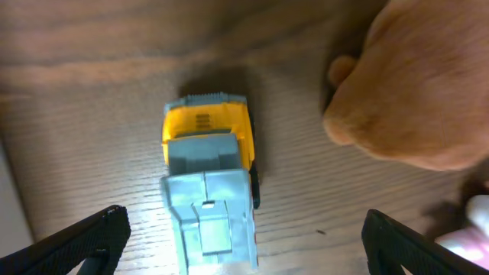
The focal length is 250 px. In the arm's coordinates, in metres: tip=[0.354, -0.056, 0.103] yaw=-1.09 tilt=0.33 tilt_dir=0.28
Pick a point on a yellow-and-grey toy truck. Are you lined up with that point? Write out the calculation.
Yellow-and-grey toy truck: pixel (210, 190)
Spot straight below the gripper: (237, 196)
Offset right in the image ≈ -0.014 m
Offset up in the image ≈ 0.003 m
Image right, in the arm's axes = (cos(yaw), sin(yaw)) = (cos(-1.09), sin(-1.09)) = (0.462, -0.887)
Image up, in the arm's axes = (-sin(yaw), cos(yaw)) = (0.887, 0.462)
Move = offset right × image right + offset up × image up = -0.014 × (0.462, -0.887) + 0.003 × (0.887, 0.462) = (-0.004, 0.014) m
Goal = tip + move = (0.354, -0.056) + (-0.004, 0.014) = (0.350, -0.042) m
Length of the move = √((-0.004)² + 0.014²) = 0.015 m
Lined up (within 0.02 m)? 0.015 < 0.02, so yes
